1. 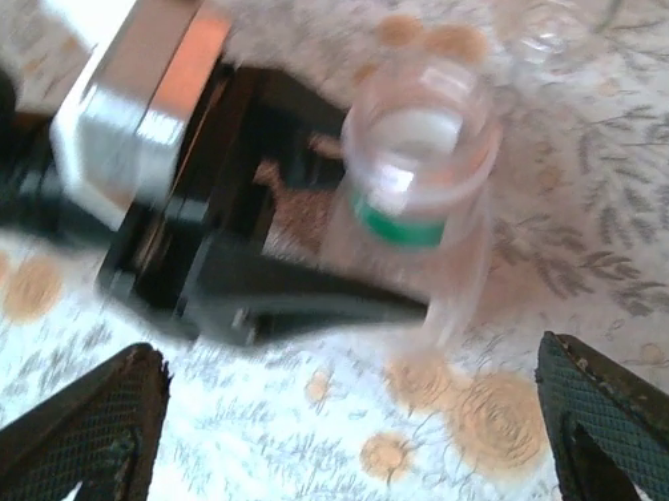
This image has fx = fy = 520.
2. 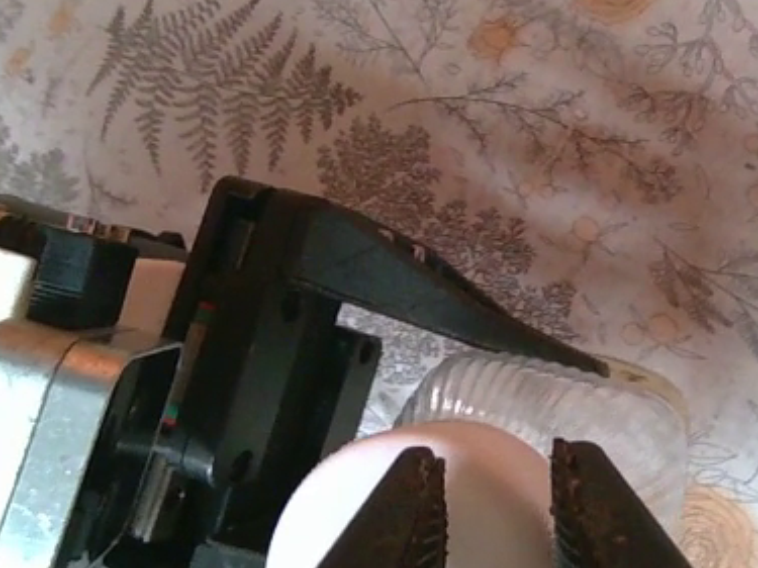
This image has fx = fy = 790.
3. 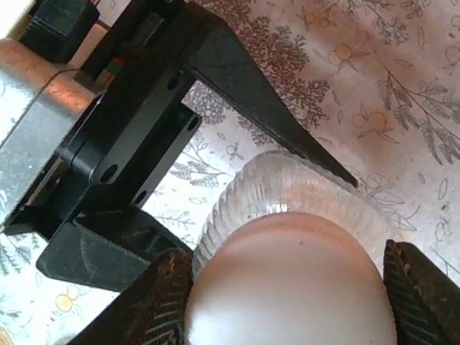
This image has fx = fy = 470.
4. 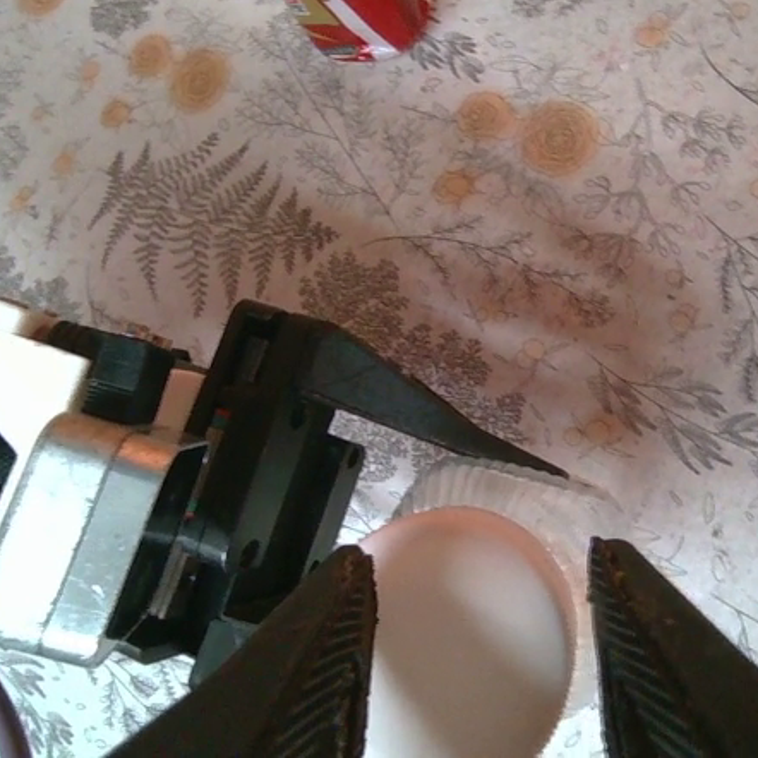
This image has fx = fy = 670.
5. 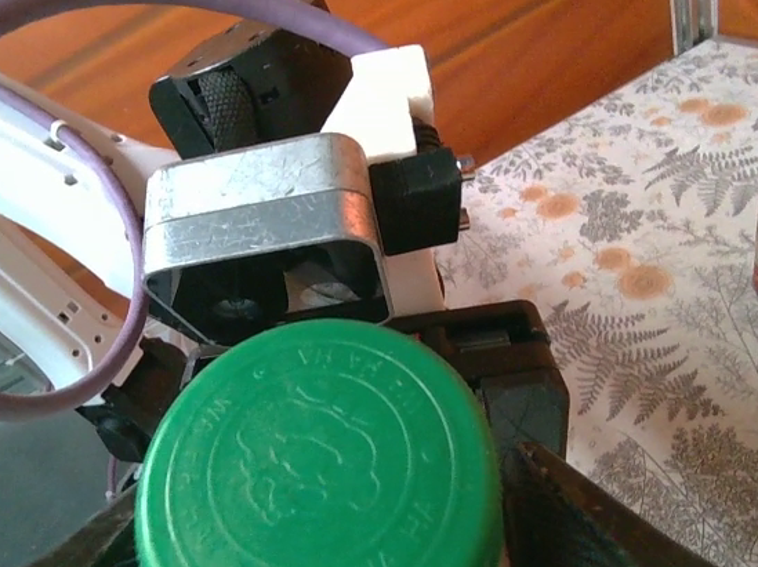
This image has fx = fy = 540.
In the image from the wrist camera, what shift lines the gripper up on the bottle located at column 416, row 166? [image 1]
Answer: 1.7 cm to the right, then 1.8 cm up
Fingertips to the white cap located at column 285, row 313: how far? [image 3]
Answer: Around 1.5 cm
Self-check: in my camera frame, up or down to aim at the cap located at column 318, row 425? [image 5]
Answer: Up
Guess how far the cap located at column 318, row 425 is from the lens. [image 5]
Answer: Around 7.3 cm
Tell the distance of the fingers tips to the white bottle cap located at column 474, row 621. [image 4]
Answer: Around 1.1 cm
